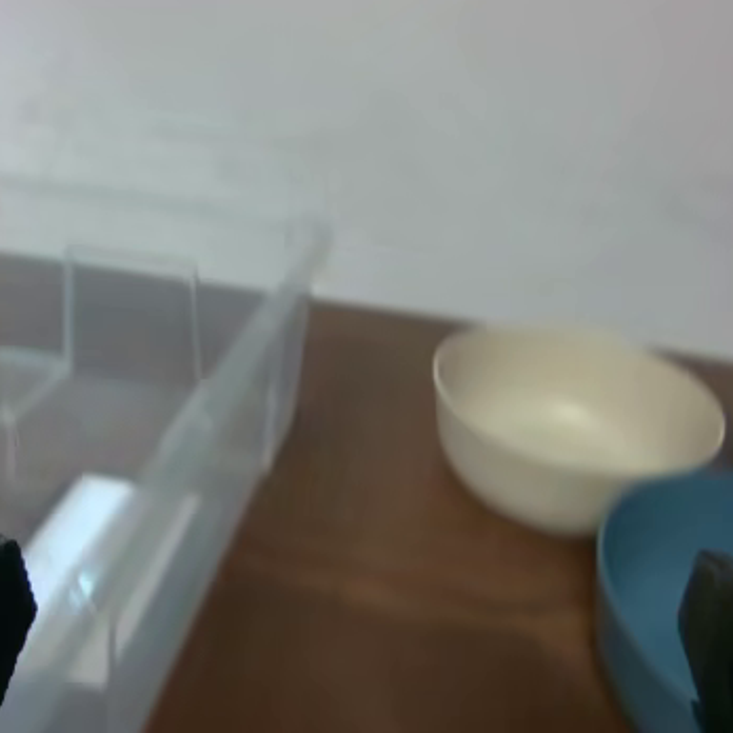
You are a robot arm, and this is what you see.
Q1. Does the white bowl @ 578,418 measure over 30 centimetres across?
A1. No.

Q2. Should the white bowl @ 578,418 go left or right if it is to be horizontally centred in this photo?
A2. Left.

